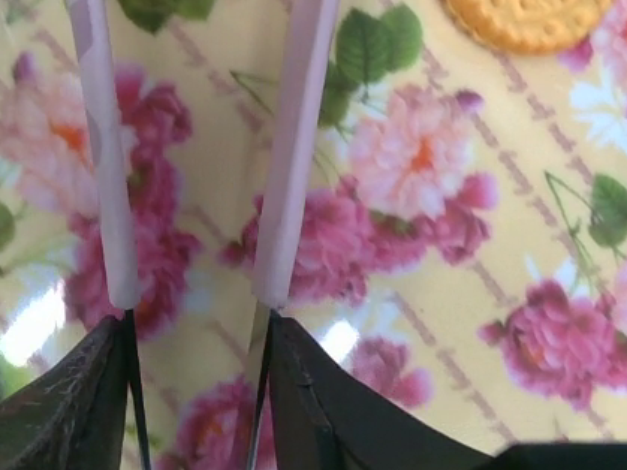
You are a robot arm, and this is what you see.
Prompt: For this image, determine the depth of the surface at (282, 418).
A: 72 mm
B: 28 mm
C: 45 mm
D: 116 mm
Response: D

Prompt: The surface at (276, 160) is how far from the flower-patterned tray at (515, 327)?
A: 41 mm
B: 79 mm
Response: B

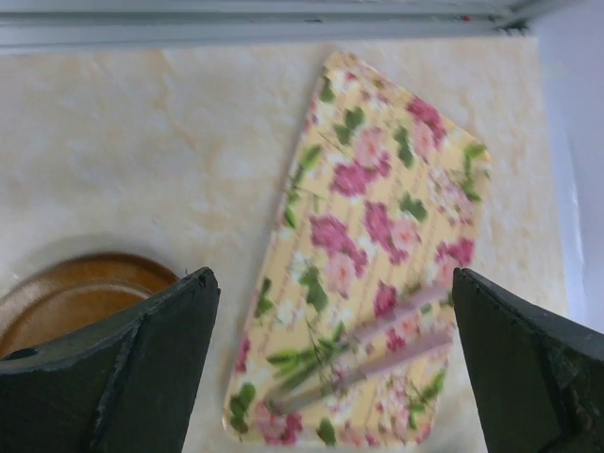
Prompt: For this image, determine the depth of the yellow flowery tray at (379, 188).
A: 760 mm
B: 72 mm
C: 347 mm
D: 158 mm
Response: C

Prompt: The yellow flowery tray at (379, 188) is how far from the surface at (380, 142)?
A: 10 mm
B: 39 mm
C: 25 mm
D: 16 mm
Response: B

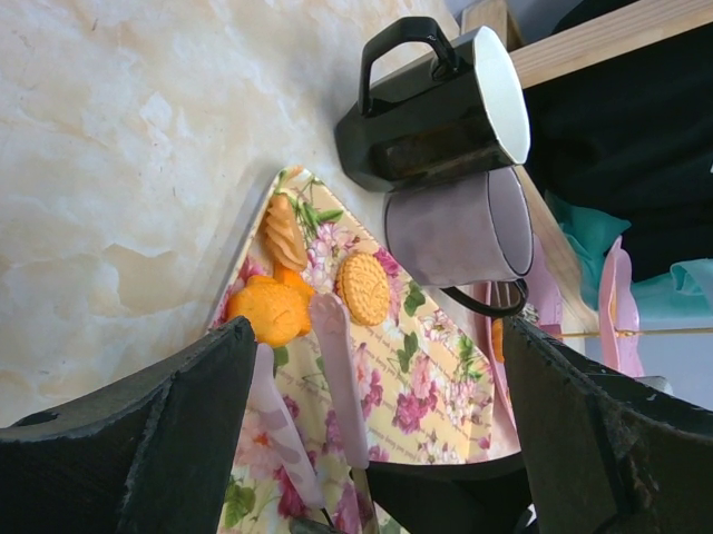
Prompt: For this image, determine the depth of the counter at (66, 111).
A: 193 mm
B: 478 mm
C: 304 mm
D: 122 mm
Response: A

Prompt: The black mug at (421, 106) is how far from the counter at (66, 111)?
A: 177 mm
B: 104 mm
Response: A

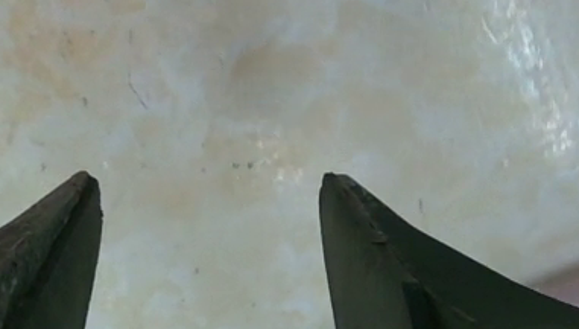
Prompt: For this image, determine the depth of the surface at (281, 198).
A: 180 mm
B: 258 mm
Response: B

Prompt: The surface at (421, 38) is how far from the surface at (520, 221)?
A: 78 mm
B: 149 mm
Response: A

